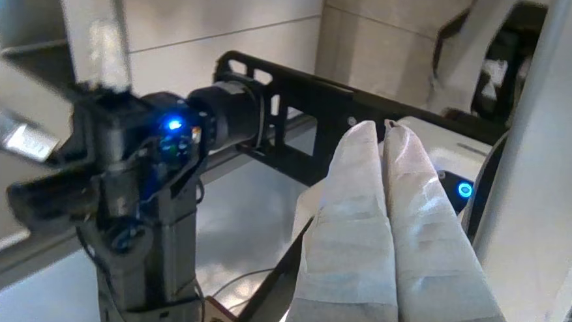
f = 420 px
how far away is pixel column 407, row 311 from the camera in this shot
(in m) It's roughly 0.072 metres from the lens.
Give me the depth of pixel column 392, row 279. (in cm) Roughly 7.5 centimetres from the viewpoint.
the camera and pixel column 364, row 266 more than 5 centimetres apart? yes
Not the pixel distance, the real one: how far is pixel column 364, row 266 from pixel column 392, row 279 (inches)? roughly 0.2 inches
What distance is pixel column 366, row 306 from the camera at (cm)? Approximately 7.2 centimetres.
